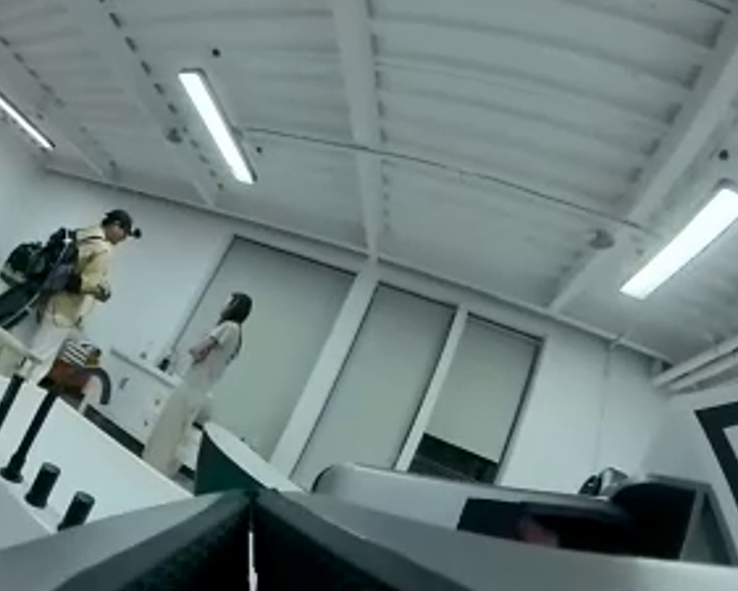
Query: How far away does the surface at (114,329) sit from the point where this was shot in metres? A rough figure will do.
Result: The camera is 3.9 metres from the surface at (114,329).
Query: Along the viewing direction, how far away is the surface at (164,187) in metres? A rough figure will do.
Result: Approximately 4.4 metres.
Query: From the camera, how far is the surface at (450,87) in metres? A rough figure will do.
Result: I'd estimate 2.2 metres.
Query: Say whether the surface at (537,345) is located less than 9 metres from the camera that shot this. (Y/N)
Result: Y
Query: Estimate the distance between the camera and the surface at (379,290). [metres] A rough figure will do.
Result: About 4.1 metres from the camera.
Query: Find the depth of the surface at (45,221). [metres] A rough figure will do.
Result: The depth is 4.2 metres.
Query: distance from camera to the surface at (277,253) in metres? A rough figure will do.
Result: Approximately 4.3 metres.
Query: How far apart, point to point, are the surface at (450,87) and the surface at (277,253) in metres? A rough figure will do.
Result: Close to 2.7 metres.
